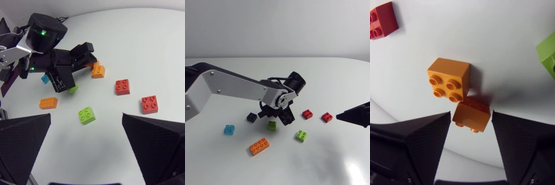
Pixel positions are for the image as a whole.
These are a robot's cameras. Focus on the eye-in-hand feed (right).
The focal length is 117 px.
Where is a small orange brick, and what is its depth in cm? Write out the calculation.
Pixel: (472, 117)
Edges: (456, 108), (488, 121)
Apparent size = √((488 - 456)² + (121 - 108)²) = 35 px
True size ≈ 3.8 cm
Depth = focal length × true size / apparent size = 117 × 3.8 / 35 = 12.7 cm
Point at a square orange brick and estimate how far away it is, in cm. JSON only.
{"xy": [448, 78], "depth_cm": 8.9}
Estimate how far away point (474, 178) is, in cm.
46.3
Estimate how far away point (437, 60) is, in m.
0.099
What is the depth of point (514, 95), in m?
0.104
